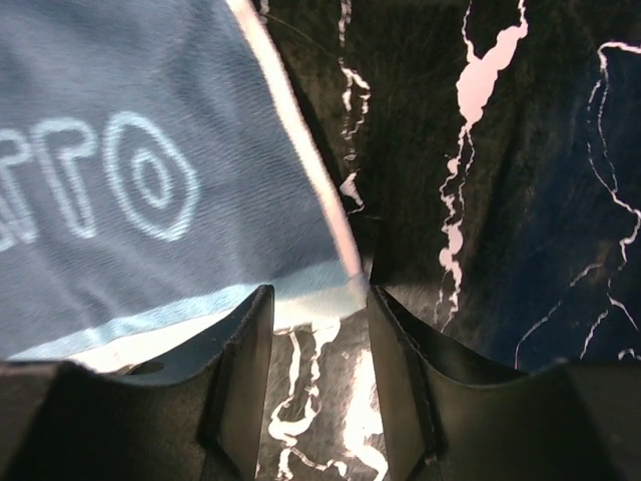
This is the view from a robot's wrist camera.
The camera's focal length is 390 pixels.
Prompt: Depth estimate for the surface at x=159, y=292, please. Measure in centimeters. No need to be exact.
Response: Approx. 17 centimetres.

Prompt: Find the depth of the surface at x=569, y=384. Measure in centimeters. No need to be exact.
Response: Approx. 3 centimetres.

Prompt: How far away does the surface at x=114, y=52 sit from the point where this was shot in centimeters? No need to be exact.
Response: Approx. 13 centimetres.

